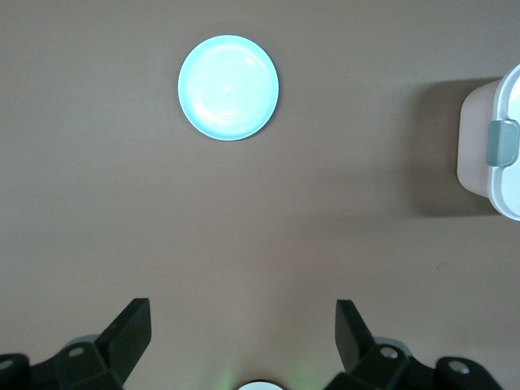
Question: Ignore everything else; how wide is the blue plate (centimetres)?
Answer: 18.6 centimetres

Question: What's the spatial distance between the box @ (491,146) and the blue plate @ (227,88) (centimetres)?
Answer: 43.9 centimetres

